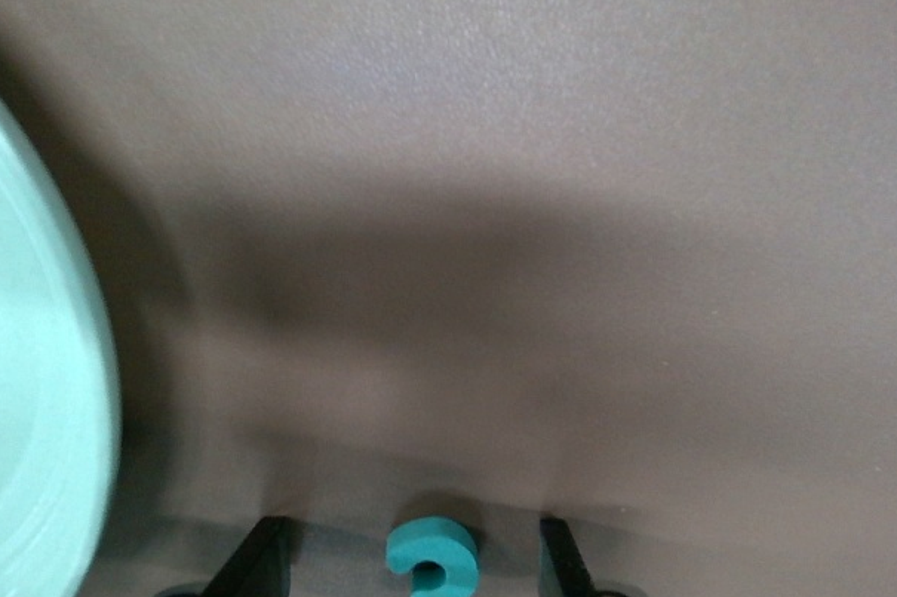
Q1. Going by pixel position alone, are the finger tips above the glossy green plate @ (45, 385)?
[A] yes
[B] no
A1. [B]

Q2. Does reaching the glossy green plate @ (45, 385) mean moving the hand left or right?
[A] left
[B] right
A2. [A]

